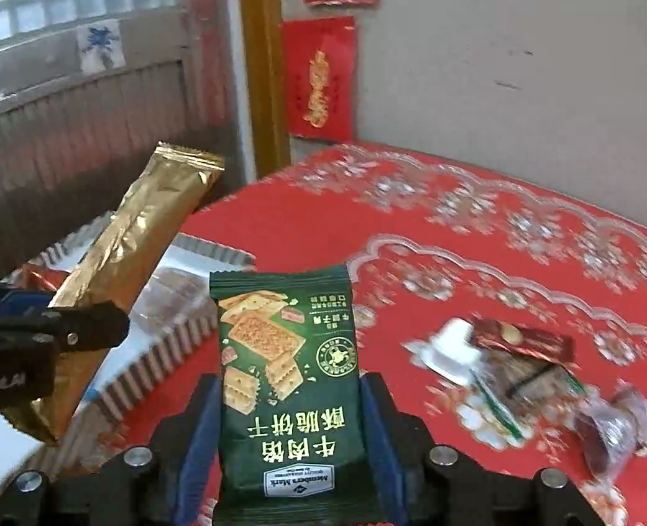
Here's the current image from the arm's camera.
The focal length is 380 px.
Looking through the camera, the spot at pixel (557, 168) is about 55.2 cm away.
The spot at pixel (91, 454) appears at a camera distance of 19.9 cm.
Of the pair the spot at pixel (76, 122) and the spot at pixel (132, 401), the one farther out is the spot at pixel (76, 122).
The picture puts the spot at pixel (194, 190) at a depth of 20.3 cm.
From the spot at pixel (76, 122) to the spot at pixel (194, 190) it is 44.6 cm.
